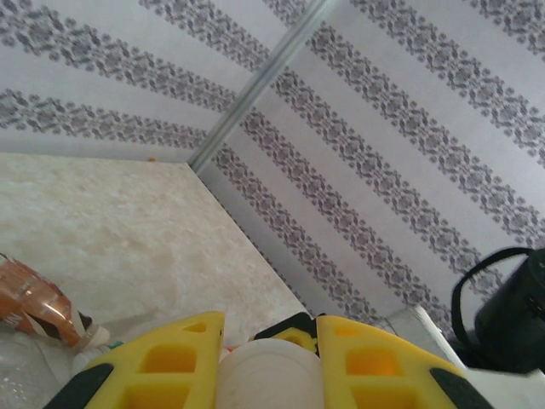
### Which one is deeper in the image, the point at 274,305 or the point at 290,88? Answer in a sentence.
It's the point at 290,88.

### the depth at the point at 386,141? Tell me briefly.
Maybe 77.5 centimeters.

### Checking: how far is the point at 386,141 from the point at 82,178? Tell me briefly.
Roughly 64.4 centimeters.

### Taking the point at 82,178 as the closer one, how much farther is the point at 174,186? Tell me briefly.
by 20.3 centimeters

